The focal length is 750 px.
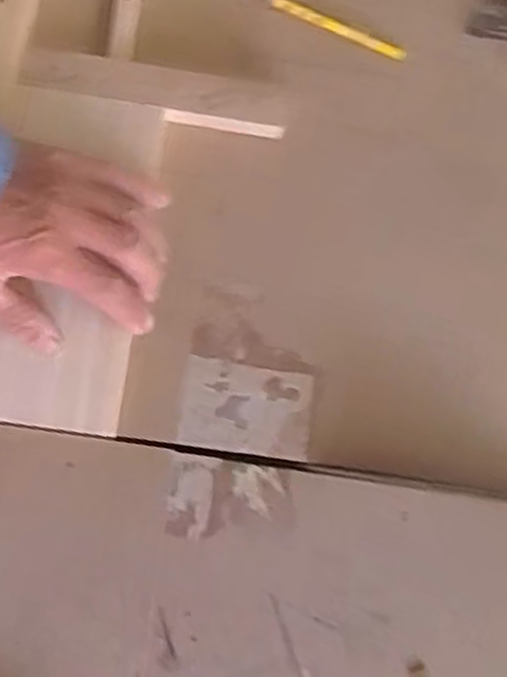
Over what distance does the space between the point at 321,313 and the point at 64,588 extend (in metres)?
0.233

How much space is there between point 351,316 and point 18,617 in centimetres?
27.6

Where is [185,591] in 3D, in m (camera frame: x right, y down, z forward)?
(-0.043, 0.148, 0.476)

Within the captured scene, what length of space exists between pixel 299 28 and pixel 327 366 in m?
0.245

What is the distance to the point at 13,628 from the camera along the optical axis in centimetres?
45.9

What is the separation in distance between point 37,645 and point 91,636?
0.031m

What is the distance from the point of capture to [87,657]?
464mm

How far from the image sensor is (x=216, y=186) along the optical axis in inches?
20.07

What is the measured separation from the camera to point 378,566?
492mm

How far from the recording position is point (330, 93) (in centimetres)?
53.0

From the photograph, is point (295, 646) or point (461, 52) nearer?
point (295, 646)

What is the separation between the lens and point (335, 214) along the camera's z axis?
526 mm

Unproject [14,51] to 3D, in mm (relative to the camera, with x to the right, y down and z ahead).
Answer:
(-161, -193, 474)

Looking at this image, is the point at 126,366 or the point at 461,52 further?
the point at 461,52

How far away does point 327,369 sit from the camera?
50.6 centimetres

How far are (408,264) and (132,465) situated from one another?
8.99 inches

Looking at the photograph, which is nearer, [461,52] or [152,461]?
[152,461]

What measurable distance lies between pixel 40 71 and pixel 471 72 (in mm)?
307

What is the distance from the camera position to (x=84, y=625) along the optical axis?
0.466 meters

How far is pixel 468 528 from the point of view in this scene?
1.644ft

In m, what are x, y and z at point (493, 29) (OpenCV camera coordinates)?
(0.174, -0.226, 0.538)
